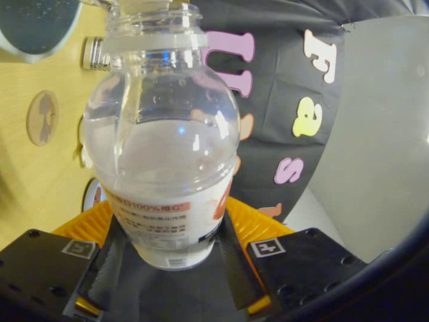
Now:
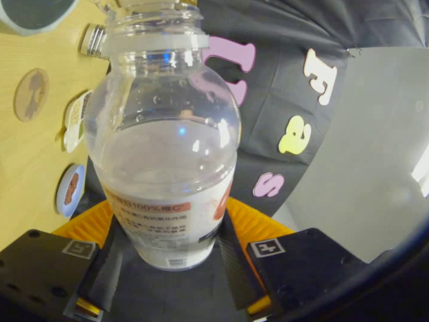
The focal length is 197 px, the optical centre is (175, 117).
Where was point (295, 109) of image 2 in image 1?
[302, 91]
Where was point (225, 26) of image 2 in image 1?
[221, 20]
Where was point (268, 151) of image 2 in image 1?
[283, 136]
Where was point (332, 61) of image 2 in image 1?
[330, 39]
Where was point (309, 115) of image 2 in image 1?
[317, 95]
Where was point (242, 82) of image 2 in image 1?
[247, 72]
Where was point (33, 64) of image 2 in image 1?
[39, 87]
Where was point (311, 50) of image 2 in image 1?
[307, 30]
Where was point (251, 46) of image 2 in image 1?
[249, 35]
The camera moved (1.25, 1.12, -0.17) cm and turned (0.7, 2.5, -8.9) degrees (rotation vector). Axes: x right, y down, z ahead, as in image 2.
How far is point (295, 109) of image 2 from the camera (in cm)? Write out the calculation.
Same point in image 1: (302, 91)
Lens distortion: too large to triangulate
Depth by eye ~ 98.7 cm
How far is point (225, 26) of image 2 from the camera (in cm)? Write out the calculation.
Same point in image 1: (221, 20)
Lens distortion: too large to triangulate
Depth by eye ~ 78.4 cm
